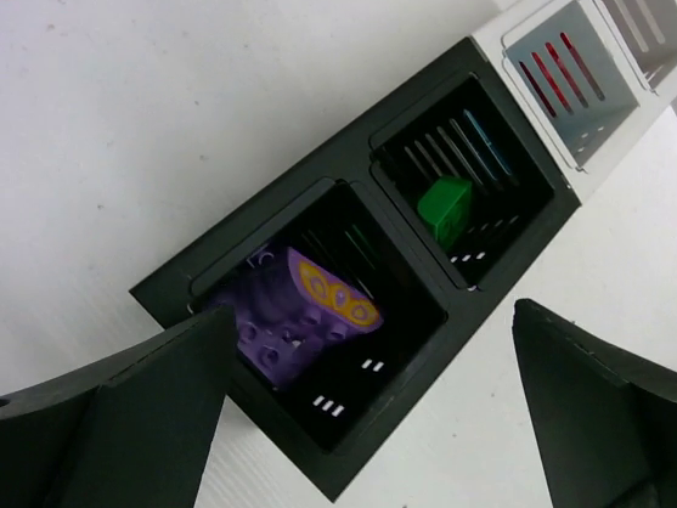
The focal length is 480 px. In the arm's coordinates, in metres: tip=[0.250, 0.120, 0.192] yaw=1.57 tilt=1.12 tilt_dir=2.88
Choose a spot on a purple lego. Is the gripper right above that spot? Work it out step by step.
Purple lego: pixel (325, 310)
Spot straight below the gripper: (255, 326)
Offset right in the image ≈ 0.011 m
Offset up in the image ≈ 0.004 m
Image right, in the arm's axes = (cos(yaw), sin(yaw)) = (cos(1.57), sin(1.57)) = (0.001, 1.000)
Image up, in the arm's axes = (-sin(yaw), cos(yaw)) = (-1.000, 0.001)
Move = offset right * image right + offset up * image up = 0.011 * (0.001, 1.000) + 0.004 * (-1.000, 0.001) = (-0.004, 0.011) m
Goal = tip + move = (0.250, 0.120) + (-0.004, 0.011) = (0.246, 0.131) m
Length of the move = sqrt((-0.004)^2 + 0.011^2) = 0.012 m
Lined up (within 0.02 m)? 0.012 < 0.02, so yes
